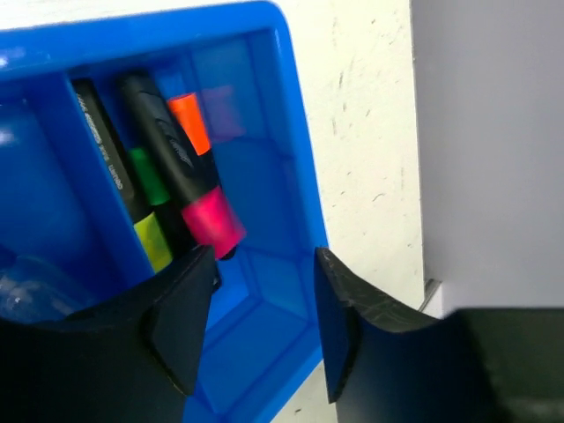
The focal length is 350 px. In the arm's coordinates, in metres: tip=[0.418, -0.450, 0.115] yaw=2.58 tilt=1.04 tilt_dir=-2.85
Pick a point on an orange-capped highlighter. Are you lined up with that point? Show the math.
Orange-capped highlighter: pixel (185, 107)
Going straight down, the gripper lands at: (168, 228)
Error right in the picture: about 0.010 m
Error up in the picture: about 0.068 m
Picture right, in the arm's axes = (cos(yaw), sin(yaw)) = (cos(2.58), sin(2.58)) = (-0.846, 0.533)
Picture up, in the arm's axes = (-sin(yaw), cos(yaw)) = (-0.533, -0.846)
Move = error right * picture right + error up * picture up = 0.010 * (-0.846, 0.533) + 0.068 * (-0.533, -0.846) = (-0.045, -0.052) m
Goal = tip + move = (0.418, -0.450) + (-0.045, -0.052) = (0.373, -0.502) m
Length of the move = sqrt((-0.045)^2 + (-0.052)^2) = 0.069 m
Lined up (within 0.02 m)? 0.069 >= 0.02, so no
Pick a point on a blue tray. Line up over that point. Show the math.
Blue tray: pixel (227, 53)
Going straight down, the gripper lands at: (168, 228)
Error right in the picture: about 0.014 m
Error up in the picture: about 0.091 m
Picture right, in the arm's axes = (cos(yaw), sin(yaw)) = (cos(2.58), sin(2.58)) = (-0.846, 0.533)
Picture up, in the arm's axes = (-sin(yaw), cos(yaw)) = (-0.533, -0.846)
Move = error right * picture right + error up * picture up = 0.014 * (-0.846, 0.533) + 0.091 * (-0.533, -0.846) = (-0.060, -0.070) m
Goal = tip + move = (0.418, -0.450) + (-0.060, -0.070) = (0.358, -0.520) m
Length of the move = sqrt((-0.060)^2 + (-0.070)^2) = 0.092 m
Lined up before moving (within 0.02 m)? 0.092 >= 0.02, so no
